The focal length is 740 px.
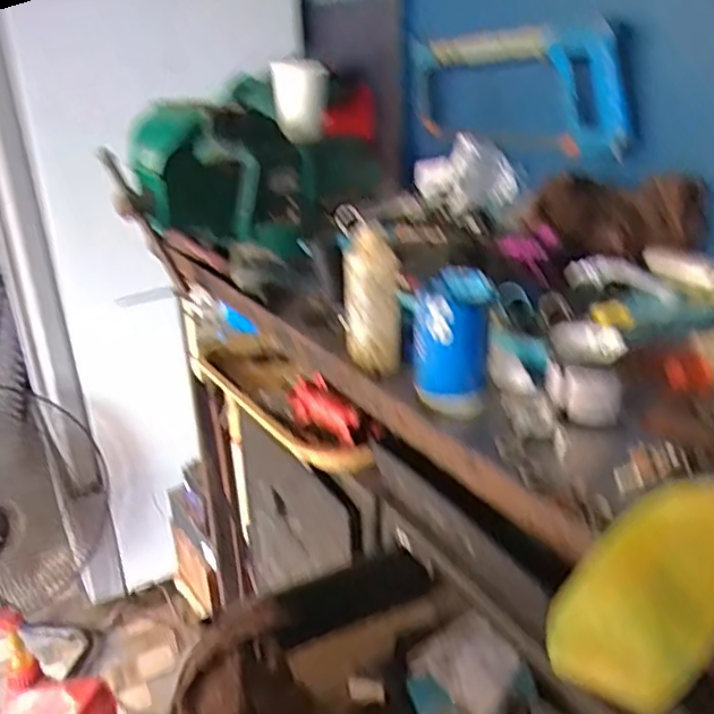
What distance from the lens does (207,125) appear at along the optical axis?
2.849 feet

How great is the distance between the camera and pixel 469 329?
517 millimetres

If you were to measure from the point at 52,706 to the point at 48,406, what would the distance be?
23.89 inches

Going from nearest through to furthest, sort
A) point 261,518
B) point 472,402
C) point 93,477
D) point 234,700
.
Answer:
1. point 234,700
2. point 472,402
3. point 261,518
4. point 93,477

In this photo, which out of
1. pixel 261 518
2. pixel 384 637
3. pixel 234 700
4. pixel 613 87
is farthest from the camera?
pixel 261 518

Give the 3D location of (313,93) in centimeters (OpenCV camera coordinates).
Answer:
(-5.9, -35.8, 100.8)

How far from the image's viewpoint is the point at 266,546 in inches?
43.44

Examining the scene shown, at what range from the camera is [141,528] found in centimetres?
170.3

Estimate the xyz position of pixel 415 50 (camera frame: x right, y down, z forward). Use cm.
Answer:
(8.8, -46.5, 112.6)

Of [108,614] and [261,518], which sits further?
[108,614]

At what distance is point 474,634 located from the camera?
0.64 meters

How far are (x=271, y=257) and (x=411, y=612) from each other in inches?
15.92

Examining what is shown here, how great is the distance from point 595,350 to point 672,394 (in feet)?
0.22

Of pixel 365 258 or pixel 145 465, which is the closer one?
pixel 365 258

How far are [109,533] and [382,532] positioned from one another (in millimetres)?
1081

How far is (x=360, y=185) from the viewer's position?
1224 millimetres

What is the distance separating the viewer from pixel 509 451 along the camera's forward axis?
484 millimetres

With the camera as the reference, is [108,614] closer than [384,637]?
No

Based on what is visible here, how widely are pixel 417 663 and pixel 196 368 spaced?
2.054 ft

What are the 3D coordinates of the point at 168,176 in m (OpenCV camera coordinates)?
(-0.224, -0.215, 0.883)

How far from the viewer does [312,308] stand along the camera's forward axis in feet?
2.41

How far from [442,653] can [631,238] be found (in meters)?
0.45

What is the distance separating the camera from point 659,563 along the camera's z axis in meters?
0.32
